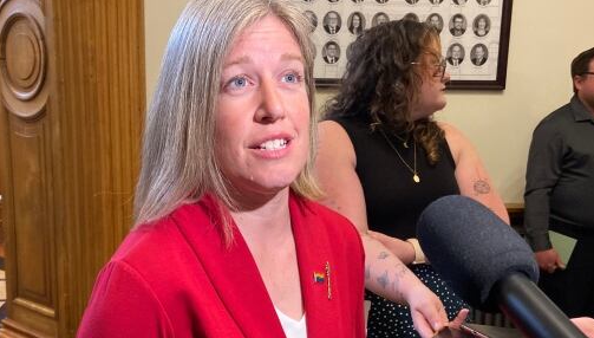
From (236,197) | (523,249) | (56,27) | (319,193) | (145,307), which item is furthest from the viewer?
(56,27)

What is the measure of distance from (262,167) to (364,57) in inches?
41.2

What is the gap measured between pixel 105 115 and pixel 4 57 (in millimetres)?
639

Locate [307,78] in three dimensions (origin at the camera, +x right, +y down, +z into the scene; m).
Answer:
(0.02, -0.16, 1.04)

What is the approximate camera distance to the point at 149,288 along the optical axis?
82cm

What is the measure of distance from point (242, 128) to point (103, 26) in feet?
5.60

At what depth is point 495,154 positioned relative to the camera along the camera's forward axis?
10.4ft

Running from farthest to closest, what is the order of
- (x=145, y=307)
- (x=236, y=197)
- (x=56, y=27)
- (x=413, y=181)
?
(x=56, y=27), (x=413, y=181), (x=236, y=197), (x=145, y=307)

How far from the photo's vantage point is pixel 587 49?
10.3 feet

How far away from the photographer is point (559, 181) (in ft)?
9.50

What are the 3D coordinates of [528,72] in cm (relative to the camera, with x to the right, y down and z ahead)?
(116, -48, 311)

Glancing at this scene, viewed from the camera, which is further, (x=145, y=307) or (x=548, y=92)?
(x=548, y=92)

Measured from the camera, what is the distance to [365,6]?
9.53 ft

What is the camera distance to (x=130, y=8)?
96.4 inches

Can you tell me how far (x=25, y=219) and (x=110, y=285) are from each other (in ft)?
6.92

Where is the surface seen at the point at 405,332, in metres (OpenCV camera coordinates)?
(0.29, 0.44, 1.65)

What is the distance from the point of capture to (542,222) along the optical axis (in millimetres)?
2851

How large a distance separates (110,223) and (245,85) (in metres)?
1.82

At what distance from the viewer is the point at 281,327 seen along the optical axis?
0.93 meters

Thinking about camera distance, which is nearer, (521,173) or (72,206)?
(72,206)

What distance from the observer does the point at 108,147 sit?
8.10 ft

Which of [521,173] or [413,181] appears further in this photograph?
[521,173]

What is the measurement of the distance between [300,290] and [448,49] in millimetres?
2263
